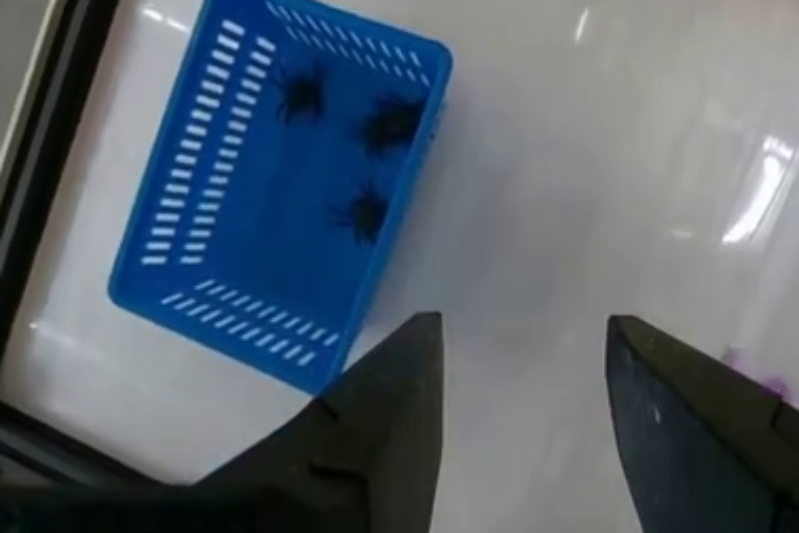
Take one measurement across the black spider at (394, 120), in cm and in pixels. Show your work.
Physical span ≈ 3.2 cm
Endpoints: (369, 153), (411, 100)
Apparent span = √((411 − 369)² + (153 − 100)²) = 68 px
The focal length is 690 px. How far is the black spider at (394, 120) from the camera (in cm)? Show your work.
Distance = focal length × physical span / apparent span = 690 × 3.2 / 68 = 32.5 cm
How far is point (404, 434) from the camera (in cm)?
7.2
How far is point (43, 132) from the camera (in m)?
0.352
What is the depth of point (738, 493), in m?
0.065
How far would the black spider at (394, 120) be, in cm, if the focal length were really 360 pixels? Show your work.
Distance = focal length × physical span / apparent span = 360 × 3.2 / 68 = 16.9 cm
